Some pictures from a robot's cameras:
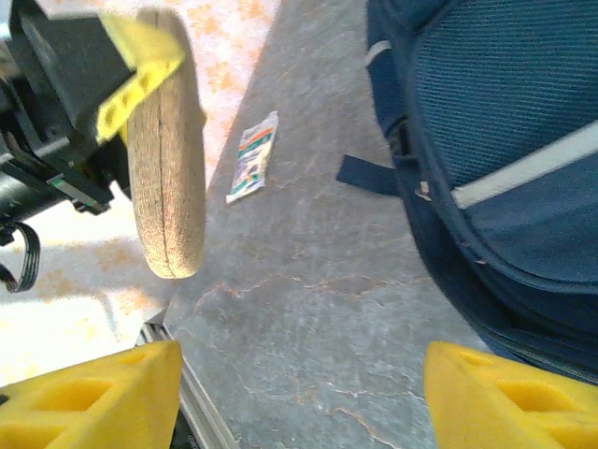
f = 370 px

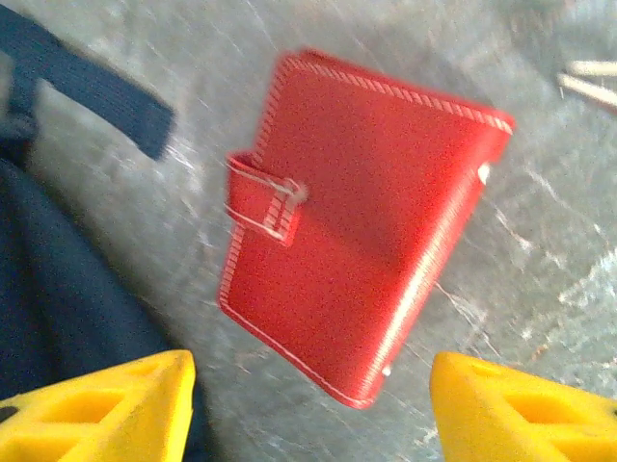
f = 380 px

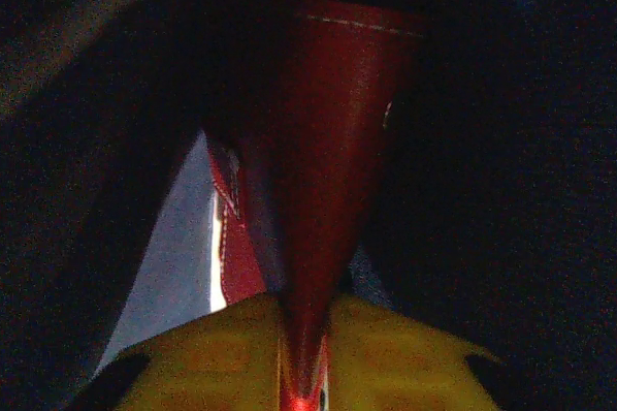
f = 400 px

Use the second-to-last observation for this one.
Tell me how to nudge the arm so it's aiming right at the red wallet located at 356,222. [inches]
right: 0.5 inches and up: 0.9 inches
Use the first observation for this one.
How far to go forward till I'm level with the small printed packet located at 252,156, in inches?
17.0 inches
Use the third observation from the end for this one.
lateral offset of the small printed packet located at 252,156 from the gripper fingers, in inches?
left: 2.8 inches
